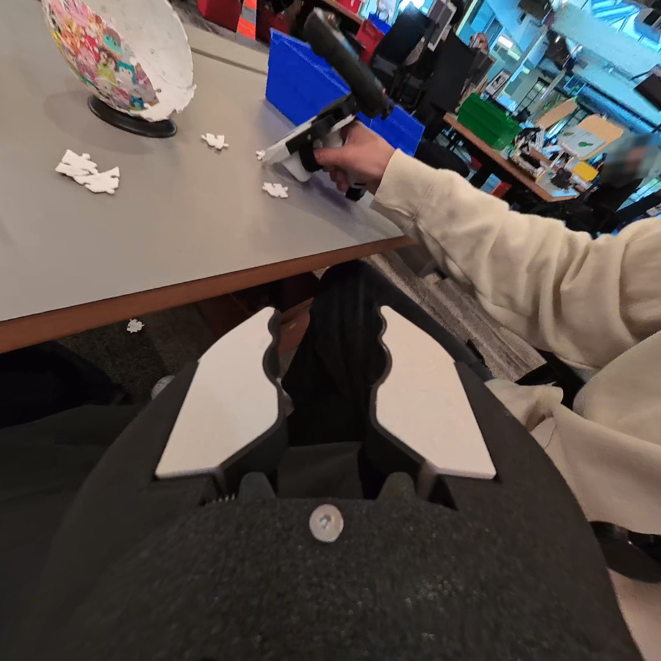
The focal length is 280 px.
Operator: How far apart, point to point, are the spot at pixel (292, 473) and the spot at pixel (252, 14) in millimetres? Reply in plain English.
Robot: Straight-line distance, the spot at pixel (292, 473) to the spot at pixel (252, 14): 2369 millimetres.
Operator: quick q: the spot at pixel (252, 14) farther from cam than the spot at pixel (514, 247)? Return a boolean.
Robot: True
Operator: distance camera the spot at pixel (147, 214)
Use millimetres. Answer in a sentence.
Robot: The z-distance from the camera to the spot at pixel (147, 214) is 263 millimetres.
Operator: How much distance separates the camera from the spot at pixel (210, 19) in millimetres? Answer in a sentence.
Robot: Relative to the camera, the spot at pixel (210, 19) sits at a depth of 3223 millimetres.
Operator: Is the spot at pixel (292, 473) at less than 140 millimetres from the camera? Return a boolean.
Robot: False
Operator: I want to know how far the spot at pixel (12, 218) is from the camera. Use millimetres. Answer in a sentence.
Robot: The spot at pixel (12, 218) lies at roughly 206 millimetres from the camera.
Operator: the depth at the spot at pixel (199, 561) in millimetres? Answer in a sentence.
Robot: The spot at pixel (199, 561) is at a depth of 44 millimetres.
